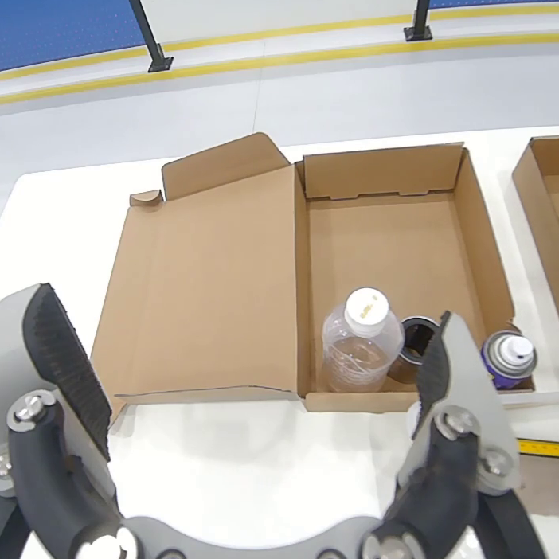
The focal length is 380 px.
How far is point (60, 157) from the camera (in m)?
1.977
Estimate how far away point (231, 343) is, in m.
0.423
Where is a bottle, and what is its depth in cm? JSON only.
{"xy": [364, 336], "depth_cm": 28.3}
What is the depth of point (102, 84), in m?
2.268
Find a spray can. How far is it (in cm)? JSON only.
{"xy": [509, 353], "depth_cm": 31.5}
